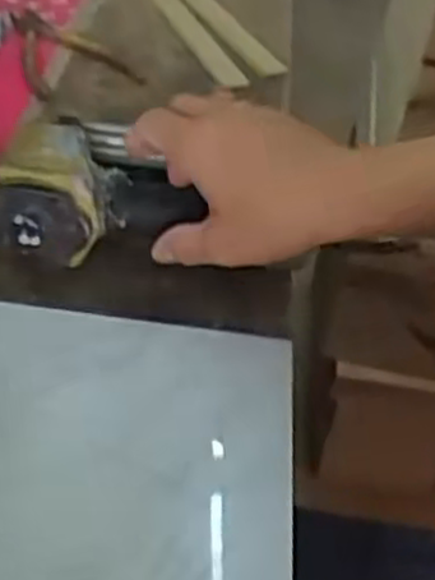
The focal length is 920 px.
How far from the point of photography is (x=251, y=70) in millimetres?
778

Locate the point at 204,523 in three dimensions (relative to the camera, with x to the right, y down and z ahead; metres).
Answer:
(-0.006, 0.106, 0.412)

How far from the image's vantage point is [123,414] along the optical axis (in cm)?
46.0

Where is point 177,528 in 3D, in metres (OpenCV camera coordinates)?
(-0.018, 0.109, 0.412)

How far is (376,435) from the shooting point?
0.757m

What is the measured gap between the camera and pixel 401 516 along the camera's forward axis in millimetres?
779

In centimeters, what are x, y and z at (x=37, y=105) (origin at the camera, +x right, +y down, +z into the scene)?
(-14.2, -14.4, 72.0)

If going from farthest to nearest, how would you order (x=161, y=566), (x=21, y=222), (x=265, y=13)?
(x=265, y=13)
(x=21, y=222)
(x=161, y=566)

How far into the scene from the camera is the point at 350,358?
0.722m

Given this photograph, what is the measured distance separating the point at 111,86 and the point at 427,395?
35.6 centimetres

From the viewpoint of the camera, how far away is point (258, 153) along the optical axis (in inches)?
17.09

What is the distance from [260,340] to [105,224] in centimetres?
11.4

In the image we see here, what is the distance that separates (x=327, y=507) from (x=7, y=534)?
1.418 feet

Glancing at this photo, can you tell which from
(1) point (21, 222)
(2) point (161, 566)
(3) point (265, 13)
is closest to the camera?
(2) point (161, 566)

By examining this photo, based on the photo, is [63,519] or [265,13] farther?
[265,13]

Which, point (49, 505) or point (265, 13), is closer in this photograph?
point (49, 505)

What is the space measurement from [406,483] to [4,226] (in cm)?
43.1

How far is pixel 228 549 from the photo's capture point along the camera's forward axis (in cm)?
40.7

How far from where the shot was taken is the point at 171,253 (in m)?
0.522

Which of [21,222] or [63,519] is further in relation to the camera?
[21,222]

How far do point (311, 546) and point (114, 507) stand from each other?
461 mm

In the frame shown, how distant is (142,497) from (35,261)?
172 mm

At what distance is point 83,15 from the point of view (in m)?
0.838
